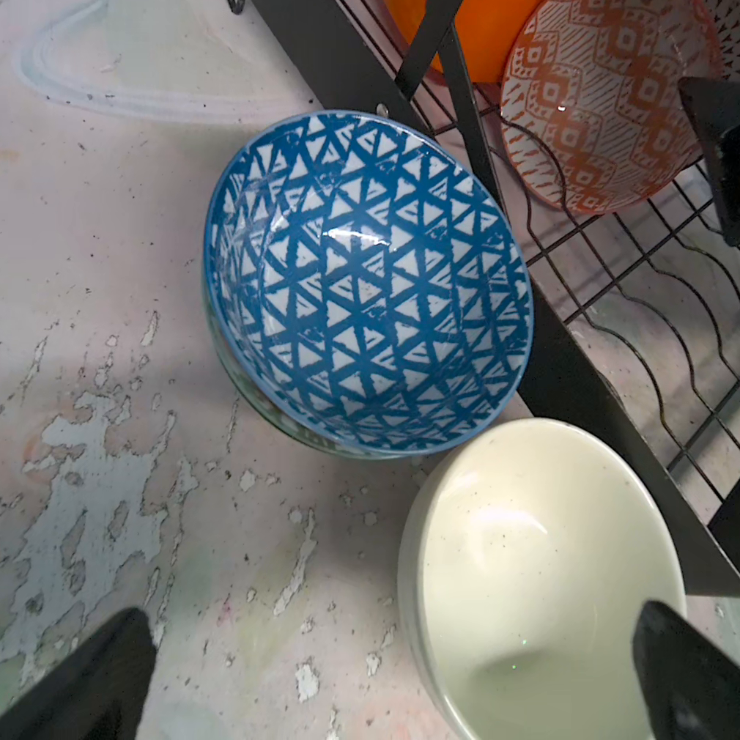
Between the blue triangle-patterned bowl at pixel (365,286) and the orange-red patterned bowl at pixel (601,81), the one farther from the gripper's fingertips is the orange-red patterned bowl.
The vertical direction in the picture that takes the blue triangle-patterned bowl at pixel (365,286) to the cream bowl at pixel (533,561) is down.
Horizontal move in the image needed to bring the cream bowl at pixel (533,561) to the blue triangle-patterned bowl at pixel (365,286): left.
